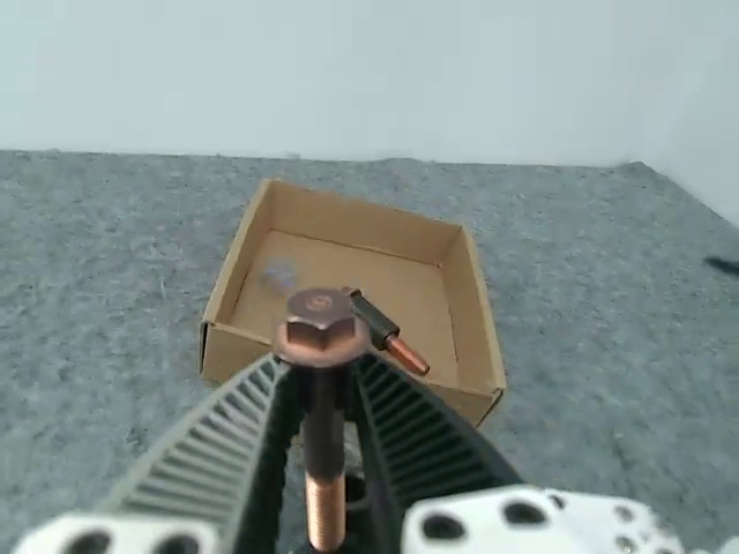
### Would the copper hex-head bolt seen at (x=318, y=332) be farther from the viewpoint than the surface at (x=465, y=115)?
No.

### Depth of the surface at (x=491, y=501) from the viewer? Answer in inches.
Approximately 3.0 in.

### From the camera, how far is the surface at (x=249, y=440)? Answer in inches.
Approximately 3.6 in.

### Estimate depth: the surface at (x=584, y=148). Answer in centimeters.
Approximately 62.2 cm.

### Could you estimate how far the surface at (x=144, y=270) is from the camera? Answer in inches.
Approximately 12.3 in.

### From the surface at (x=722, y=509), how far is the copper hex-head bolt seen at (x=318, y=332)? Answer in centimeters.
Approximately 29.3 cm.

